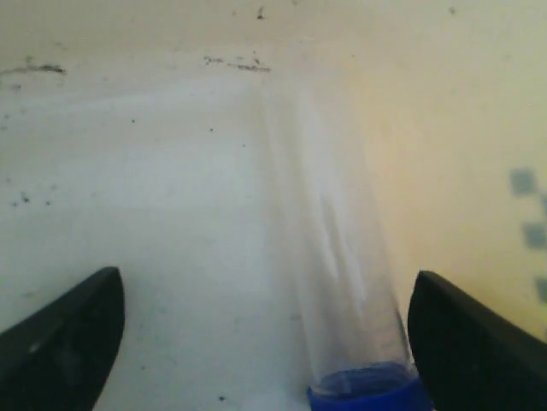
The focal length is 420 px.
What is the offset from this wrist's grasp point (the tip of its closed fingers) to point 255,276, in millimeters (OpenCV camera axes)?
(-5, -4, 15)

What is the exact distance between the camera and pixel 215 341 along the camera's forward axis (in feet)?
0.427

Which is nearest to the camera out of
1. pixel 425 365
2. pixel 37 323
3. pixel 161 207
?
pixel 37 323

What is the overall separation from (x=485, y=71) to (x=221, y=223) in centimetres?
8.4

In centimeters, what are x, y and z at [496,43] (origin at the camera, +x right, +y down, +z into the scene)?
(5.0, -3.3, 9.6)

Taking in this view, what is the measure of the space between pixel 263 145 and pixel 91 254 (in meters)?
0.062

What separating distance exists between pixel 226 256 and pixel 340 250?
0.038m

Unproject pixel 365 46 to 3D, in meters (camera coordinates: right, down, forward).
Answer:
(0.028, -0.043, 0.129)

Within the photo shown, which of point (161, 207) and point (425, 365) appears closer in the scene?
point (425, 365)

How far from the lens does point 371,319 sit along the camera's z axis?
141mm

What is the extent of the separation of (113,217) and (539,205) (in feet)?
0.371

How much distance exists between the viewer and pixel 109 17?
11.0 centimetres

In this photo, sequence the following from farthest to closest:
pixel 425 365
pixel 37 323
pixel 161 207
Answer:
pixel 161 207 > pixel 425 365 > pixel 37 323

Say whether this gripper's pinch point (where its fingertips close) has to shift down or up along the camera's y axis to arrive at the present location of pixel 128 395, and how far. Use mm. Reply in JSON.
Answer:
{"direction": "down", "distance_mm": 28}

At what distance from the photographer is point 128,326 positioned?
0.124 meters

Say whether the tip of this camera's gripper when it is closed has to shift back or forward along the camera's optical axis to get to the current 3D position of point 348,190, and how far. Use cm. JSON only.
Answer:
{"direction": "forward", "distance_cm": 2.5}

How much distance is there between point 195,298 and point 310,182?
5.3cm

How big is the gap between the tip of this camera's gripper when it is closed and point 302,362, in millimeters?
30

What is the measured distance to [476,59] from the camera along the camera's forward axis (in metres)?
0.102

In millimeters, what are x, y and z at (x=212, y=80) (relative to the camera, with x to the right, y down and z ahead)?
(-20, -35, 138)

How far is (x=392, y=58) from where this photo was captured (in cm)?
12.5

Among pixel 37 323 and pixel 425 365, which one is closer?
pixel 37 323

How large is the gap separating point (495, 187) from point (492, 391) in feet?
0.164

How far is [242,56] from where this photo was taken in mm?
140

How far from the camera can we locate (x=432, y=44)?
0.111 m

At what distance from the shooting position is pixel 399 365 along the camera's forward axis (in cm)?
12.7
